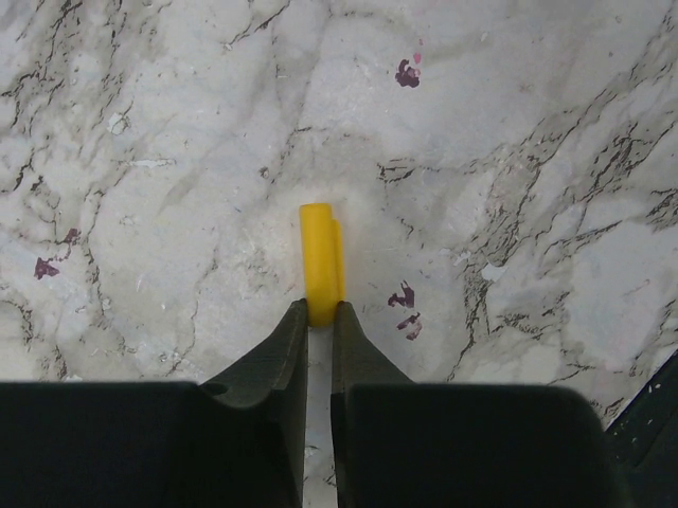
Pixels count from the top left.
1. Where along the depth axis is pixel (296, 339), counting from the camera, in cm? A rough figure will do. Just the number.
11
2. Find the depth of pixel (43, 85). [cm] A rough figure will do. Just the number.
15
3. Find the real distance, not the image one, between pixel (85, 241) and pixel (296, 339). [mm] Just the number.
100
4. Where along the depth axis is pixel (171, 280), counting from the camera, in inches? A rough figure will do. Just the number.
6
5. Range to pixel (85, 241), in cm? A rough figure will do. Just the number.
15
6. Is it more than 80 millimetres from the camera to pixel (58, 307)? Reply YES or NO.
YES
